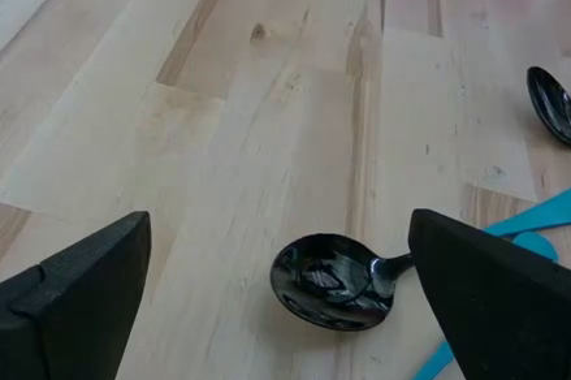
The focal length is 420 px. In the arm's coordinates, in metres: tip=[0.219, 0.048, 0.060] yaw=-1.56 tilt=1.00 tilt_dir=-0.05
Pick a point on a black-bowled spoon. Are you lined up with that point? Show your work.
Black-bowled spoon: at (553, 103)
Going straight down, the gripper lands at: (251, 315)
Gap right in the image ≈ 0.178 m
Gap up in the image ≈ 0.122 m
Image right, in the arm's axes = (cos(yaw), sin(yaw)) = (cos(-1.56), sin(-1.56)) = (0.011, -1.000)
Image up, in the arm's axes = (-sin(yaw), cos(yaw)) = (1.000, 0.011)
Move = gap right × image right + gap up × image up = 0.178 × (0.011, -1.000) + 0.122 × (1.000, 0.011) = (0.124, -0.177) m
Goal = tip + move = (0.219, 0.048) + (0.124, -0.177) = (0.343, -0.129) m
Distance to move = √(0.124² + (-0.177)²) = 0.216 m
Lined up (within 0.02 m)? 0.216 ≥ 0.02, so no
